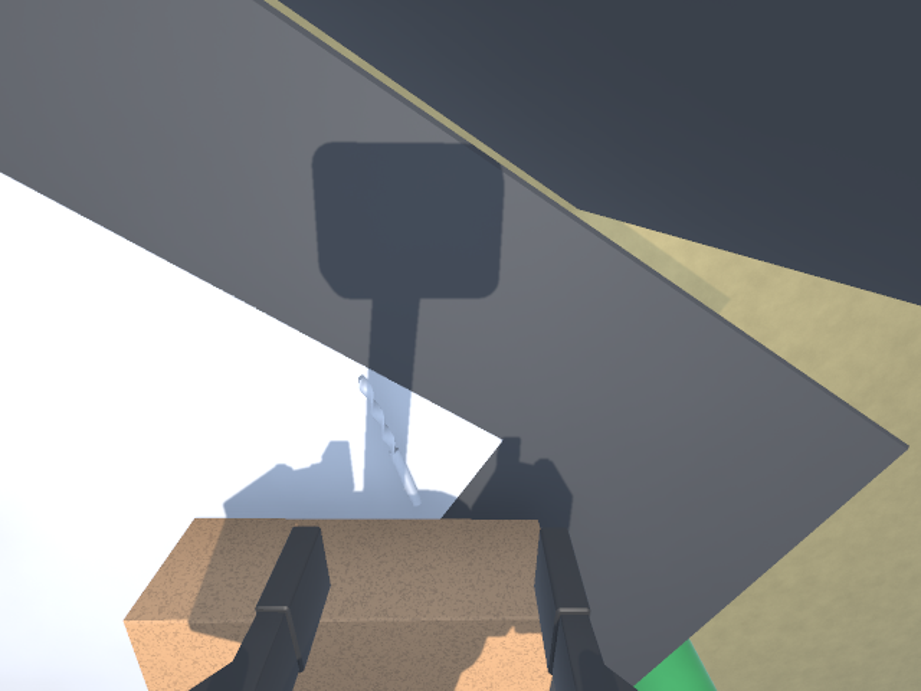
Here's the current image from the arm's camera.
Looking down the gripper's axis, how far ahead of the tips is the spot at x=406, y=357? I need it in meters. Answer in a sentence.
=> Depth-wise, along the approach, the spot at x=406, y=357 lies in front of the fingers by 0.070 m.
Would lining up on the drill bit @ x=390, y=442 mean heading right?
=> No.
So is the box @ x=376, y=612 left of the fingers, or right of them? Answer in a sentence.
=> To reach the box @ x=376, y=612, the hand has to go left.
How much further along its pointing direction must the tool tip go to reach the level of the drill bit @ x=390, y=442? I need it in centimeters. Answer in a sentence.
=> In the pointing direction, the distance still to close between the jaws and the drill bit @ x=390, y=442 is 6.4 cm.
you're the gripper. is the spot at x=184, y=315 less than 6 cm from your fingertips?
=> No.
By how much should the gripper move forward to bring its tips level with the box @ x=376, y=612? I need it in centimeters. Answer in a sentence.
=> Projected onto the approach axis, the distance from the fingertips to the box @ x=376, y=612 comes to 1.8 cm.
